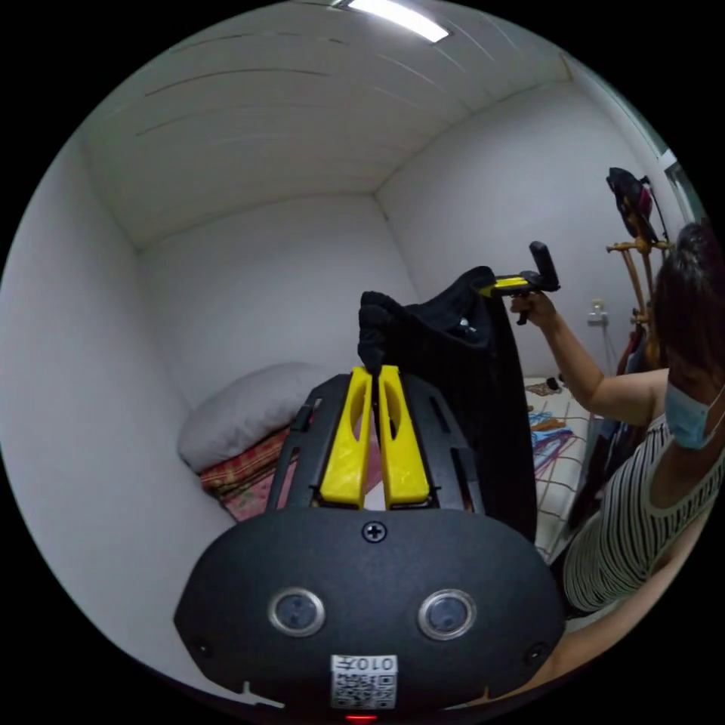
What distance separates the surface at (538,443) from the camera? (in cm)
approx. 128.3 cm
